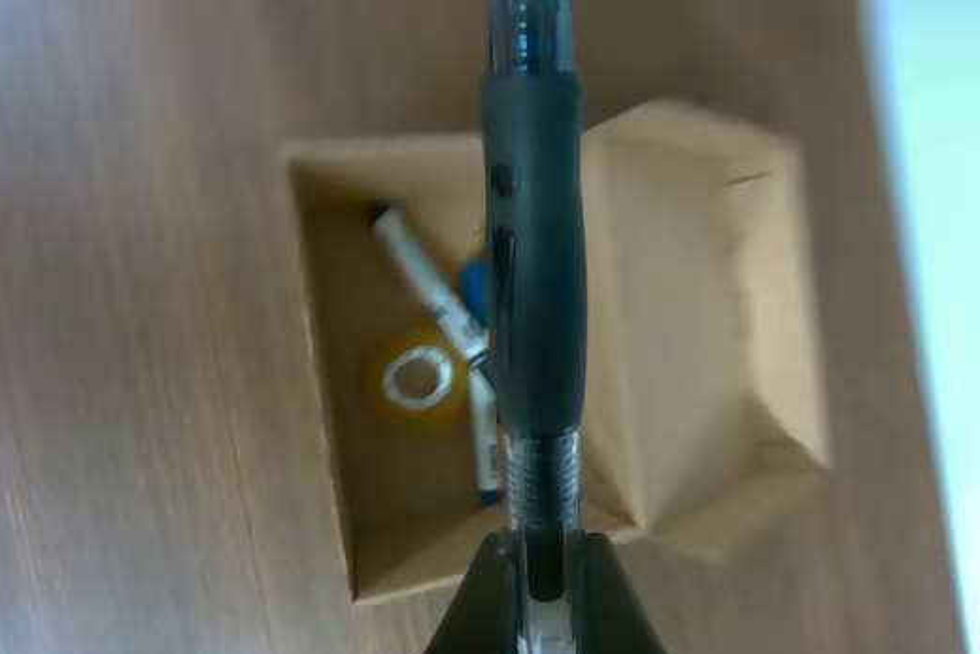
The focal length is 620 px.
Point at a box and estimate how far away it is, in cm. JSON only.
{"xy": [705, 418], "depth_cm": 33.6}
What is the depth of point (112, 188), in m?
0.310
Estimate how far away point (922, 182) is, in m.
0.451
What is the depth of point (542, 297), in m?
0.073
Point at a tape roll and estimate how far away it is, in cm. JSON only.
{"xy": [416, 378], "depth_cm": 35.6}
